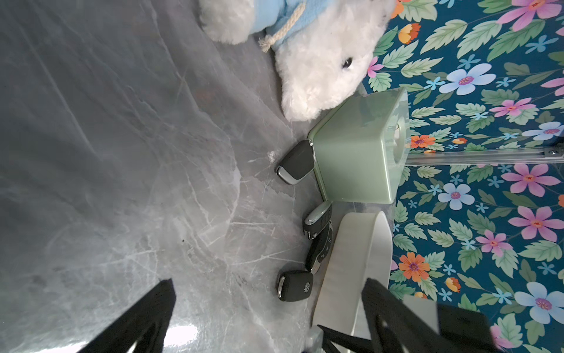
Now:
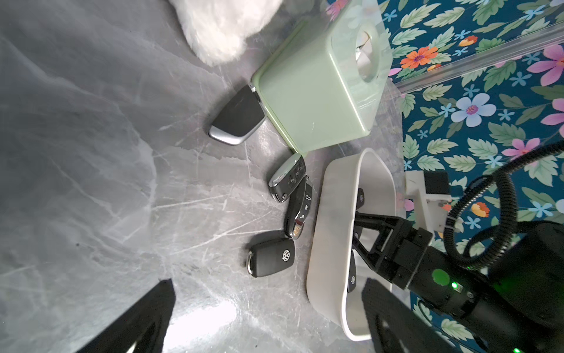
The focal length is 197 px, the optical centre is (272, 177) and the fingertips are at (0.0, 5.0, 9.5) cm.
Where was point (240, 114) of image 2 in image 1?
[300, 162]
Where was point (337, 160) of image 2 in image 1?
[352, 214]
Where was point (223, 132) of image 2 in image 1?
[287, 173]
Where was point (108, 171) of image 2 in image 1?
[213, 186]
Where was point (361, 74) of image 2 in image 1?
[394, 156]
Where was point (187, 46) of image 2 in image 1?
[279, 104]
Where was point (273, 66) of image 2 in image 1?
[326, 129]
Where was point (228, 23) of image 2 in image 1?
[316, 100]
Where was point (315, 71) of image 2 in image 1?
[367, 148]
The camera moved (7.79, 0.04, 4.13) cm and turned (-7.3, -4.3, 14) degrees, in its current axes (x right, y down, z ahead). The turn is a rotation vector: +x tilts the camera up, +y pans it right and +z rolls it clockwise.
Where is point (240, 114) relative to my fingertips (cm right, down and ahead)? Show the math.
Same point in image 1: (300, 162)
Lens distortion: small
Corrected for the turn = (300, 162) rotated by (7.3, 4.3, -14) degrees = (308, 128)
Parallax in x = 308 - 240 = 68 px
Pixels from centre = 308 - 272 = 36 px
Depth = (focal length * move right - pixels from centre * move ahead) / parallax = (197 * 7.79 - 36 * 4.13) / 68 = (1534.63 - 148.68) / 68 = 1385.95 / 68 = 20.4 cm
Right of the camera: about -3.3 cm
Down from the camera: about -6.0 cm
From the fingertips = (right, down, depth) - fingertips = (-3.3, -6.0, 20.4) - (0.0, 5.0, 9.5) = (-3.3, -11.0, 10.9) cm
Between the fingers? no
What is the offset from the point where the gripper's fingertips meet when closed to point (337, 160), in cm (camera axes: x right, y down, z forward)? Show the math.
Same point in image 1: (352, 214)
Lens distortion: small
Corrected for the turn = (352, 214) rotated by (7.3, 4.3, -14) degrees = (373, 167)
Parallax in x = 373 - 337 = 36 px
Pixels from centre = 373 - 272 = 101 px
Depth = (focal length * move right - pixels from centre * move ahead) / parallax = (197 * 7.79 - 101 * 4.13) / 36 = (1534.63 - 417.13) / 36 = 1117.5 / 36 = 31.0 cm
Right of the camera: about 10.3 cm
Down from the camera: about -2.5 cm
From the fingertips = (right, down, depth) - fingertips = (10.3, -2.5, 31.0) - (0.0, 5.0, 9.5) = (10.3, -7.5, 21.5) cm
Between the fingers? no
